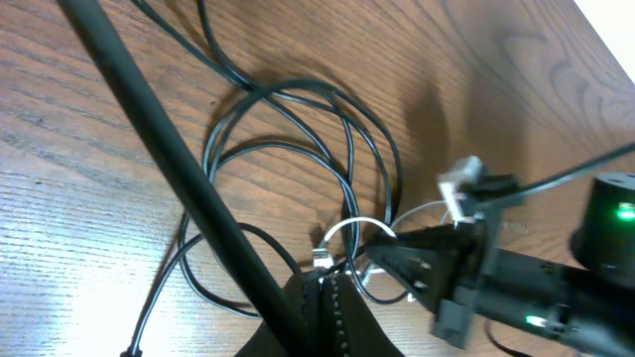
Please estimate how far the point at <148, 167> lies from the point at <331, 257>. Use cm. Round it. 18 centimeters
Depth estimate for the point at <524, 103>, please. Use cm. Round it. 41 centimeters
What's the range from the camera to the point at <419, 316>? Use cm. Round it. 41 centimeters
